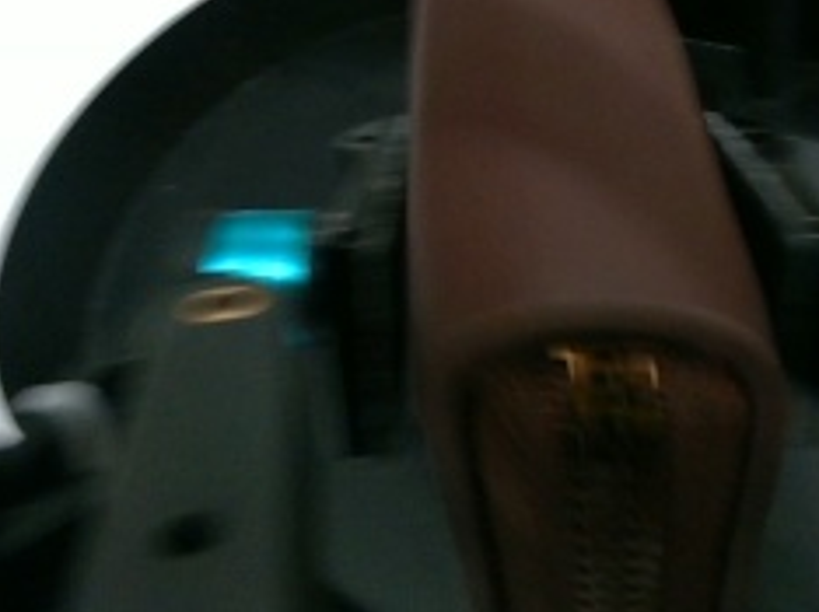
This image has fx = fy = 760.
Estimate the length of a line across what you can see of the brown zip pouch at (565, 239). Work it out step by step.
Actual size ≈ 3.2 cm
Opposite edges: (411, 278), (727, 199)
Size in pixels = √((727 - 411)² + (278 - 199)²) = 326 px
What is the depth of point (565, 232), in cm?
6.5
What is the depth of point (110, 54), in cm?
25.9
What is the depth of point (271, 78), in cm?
21.9
